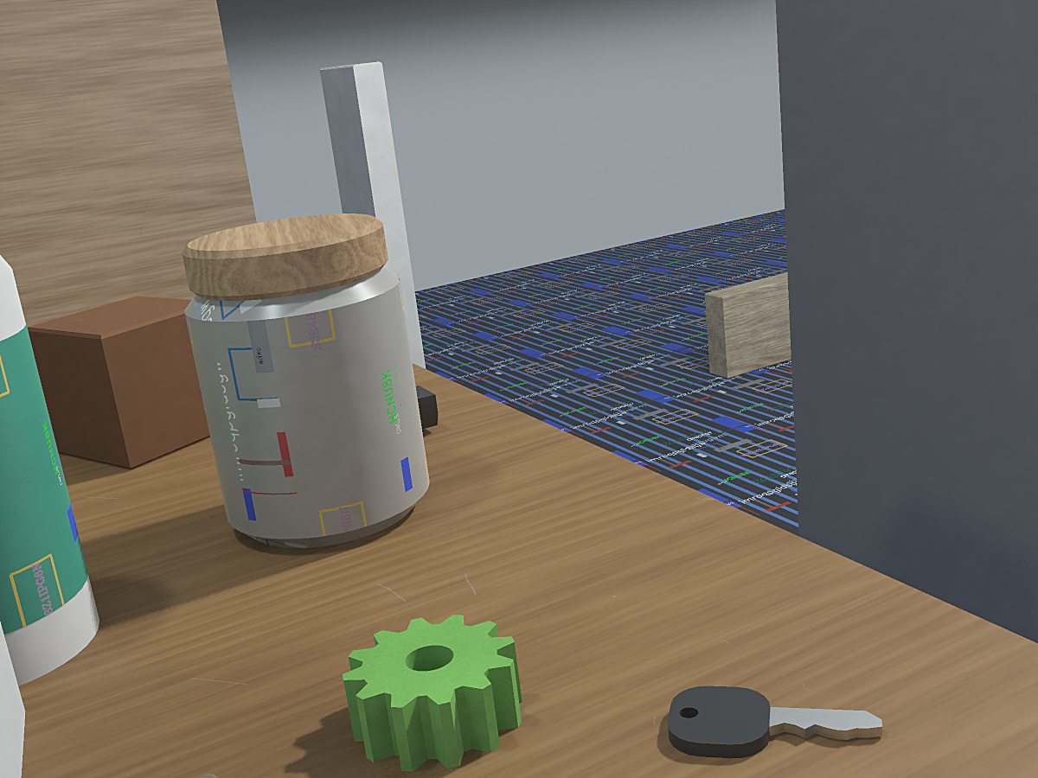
please estimate depth for the key at x=752, y=722
I need it in cm.
In this image, the depth of the key at x=752, y=722 is roughly 23.7 centimeters.
Which is closer to the camera if you compare the cube at x=121, y=381 and the point at x=337, y=75?
Of the cube at x=121, y=381 and the point at x=337, y=75, the shallower in depth is the cube at x=121, y=381.
Checking: how far is the gear at x=437, y=698 from my camera right now (cm)?
The gear at x=437, y=698 has a depth from the camera of 23.7 centimeters.
The jar at x=306, y=379 to the cube at x=121, y=381, how far (cm)?
The Euclidean distance from the jar at x=306, y=379 to the cube at x=121, y=381 measures 13.8 centimeters.
